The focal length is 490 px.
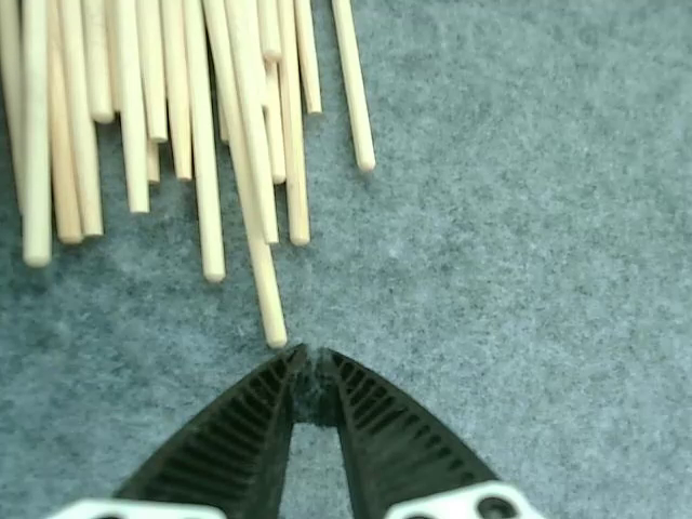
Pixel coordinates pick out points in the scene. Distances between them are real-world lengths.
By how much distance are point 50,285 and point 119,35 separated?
0.263ft

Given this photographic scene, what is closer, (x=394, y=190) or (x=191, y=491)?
(x=191, y=491)

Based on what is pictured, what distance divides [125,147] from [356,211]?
0.260ft

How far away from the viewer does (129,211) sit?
157 mm

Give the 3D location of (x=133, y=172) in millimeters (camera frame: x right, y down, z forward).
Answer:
(-68, -27, 150)

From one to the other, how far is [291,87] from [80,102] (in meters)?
0.066

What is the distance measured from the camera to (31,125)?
0.462 ft

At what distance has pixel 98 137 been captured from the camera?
15.7 centimetres

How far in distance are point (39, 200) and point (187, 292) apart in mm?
49

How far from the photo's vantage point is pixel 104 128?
6.17 inches

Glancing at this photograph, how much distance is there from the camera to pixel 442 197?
0.193m

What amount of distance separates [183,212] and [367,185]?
67 millimetres

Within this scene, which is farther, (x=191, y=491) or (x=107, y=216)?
(x=107, y=216)

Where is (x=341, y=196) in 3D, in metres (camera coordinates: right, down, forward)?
(-0.005, -0.024, 0.181)

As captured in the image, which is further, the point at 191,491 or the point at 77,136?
the point at 77,136

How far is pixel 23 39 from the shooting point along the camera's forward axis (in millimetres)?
145

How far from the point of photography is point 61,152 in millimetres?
147

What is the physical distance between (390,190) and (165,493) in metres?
0.133

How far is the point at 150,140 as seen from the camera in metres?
0.155

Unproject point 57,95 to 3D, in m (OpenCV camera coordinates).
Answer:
(-0.090, -0.050, 0.148)

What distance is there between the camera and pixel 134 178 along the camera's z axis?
0.150m
